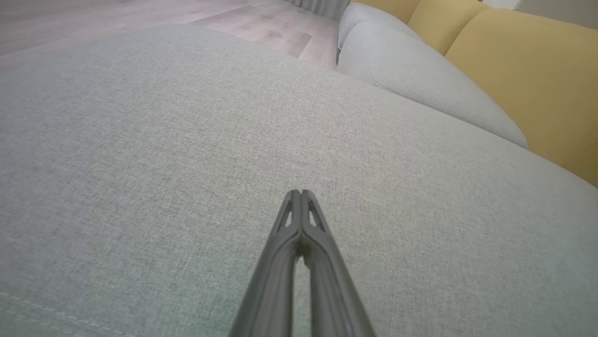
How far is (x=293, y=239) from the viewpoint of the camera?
0.07 metres

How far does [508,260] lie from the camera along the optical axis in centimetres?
19.8

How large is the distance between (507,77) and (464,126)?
793 mm

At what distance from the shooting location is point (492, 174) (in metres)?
0.29

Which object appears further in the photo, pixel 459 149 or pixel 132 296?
pixel 459 149

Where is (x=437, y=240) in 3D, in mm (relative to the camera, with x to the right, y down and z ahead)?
(117, 53, 191)

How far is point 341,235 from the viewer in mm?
171

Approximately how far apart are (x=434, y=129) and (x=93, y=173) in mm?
389

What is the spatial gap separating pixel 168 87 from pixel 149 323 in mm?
209

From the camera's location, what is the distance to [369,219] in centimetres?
18.6

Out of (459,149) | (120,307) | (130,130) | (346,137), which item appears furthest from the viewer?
(459,149)

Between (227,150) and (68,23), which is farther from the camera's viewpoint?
(68,23)

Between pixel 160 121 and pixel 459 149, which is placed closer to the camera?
pixel 160 121

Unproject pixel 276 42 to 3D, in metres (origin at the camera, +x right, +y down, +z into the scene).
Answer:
(-0.169, -1.011, 1.684)

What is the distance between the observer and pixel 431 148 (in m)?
0.29

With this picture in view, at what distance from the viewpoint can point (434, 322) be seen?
0.500 ft

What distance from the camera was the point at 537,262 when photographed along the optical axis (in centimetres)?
20.7

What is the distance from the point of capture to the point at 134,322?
0.12m

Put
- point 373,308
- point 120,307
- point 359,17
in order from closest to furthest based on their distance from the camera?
point 120,307 < point 373,308 < point 359,17

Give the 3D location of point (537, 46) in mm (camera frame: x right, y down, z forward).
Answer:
(876, -484, 782)

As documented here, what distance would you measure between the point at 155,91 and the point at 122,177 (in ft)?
0.35

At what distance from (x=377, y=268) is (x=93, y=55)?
363 millimetres

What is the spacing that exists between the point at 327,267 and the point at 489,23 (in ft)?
5.30
